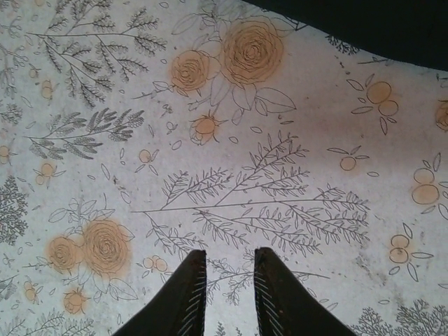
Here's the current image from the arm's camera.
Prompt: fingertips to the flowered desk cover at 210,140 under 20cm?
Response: yes

